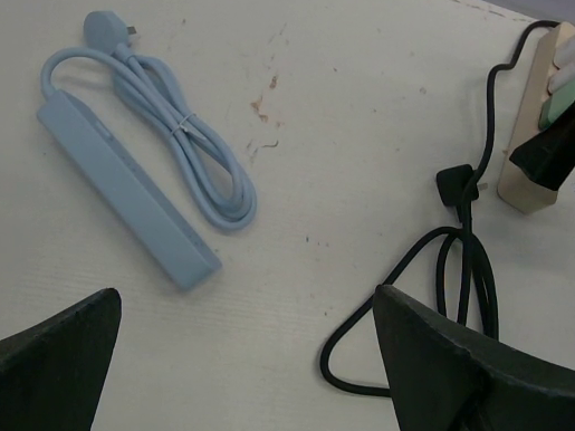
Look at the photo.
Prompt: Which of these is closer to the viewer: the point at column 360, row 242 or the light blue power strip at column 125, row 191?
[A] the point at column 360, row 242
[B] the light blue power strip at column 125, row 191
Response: B

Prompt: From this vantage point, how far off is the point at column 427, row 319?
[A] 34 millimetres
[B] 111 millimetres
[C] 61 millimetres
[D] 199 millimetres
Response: B

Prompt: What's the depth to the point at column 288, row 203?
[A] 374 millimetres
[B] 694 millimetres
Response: A

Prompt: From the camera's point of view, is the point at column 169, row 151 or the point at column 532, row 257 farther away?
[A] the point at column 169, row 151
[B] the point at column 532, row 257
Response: B

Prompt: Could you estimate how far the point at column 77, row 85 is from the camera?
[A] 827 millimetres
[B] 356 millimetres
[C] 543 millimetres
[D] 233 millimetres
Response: B

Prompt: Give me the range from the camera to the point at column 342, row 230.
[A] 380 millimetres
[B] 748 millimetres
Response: A

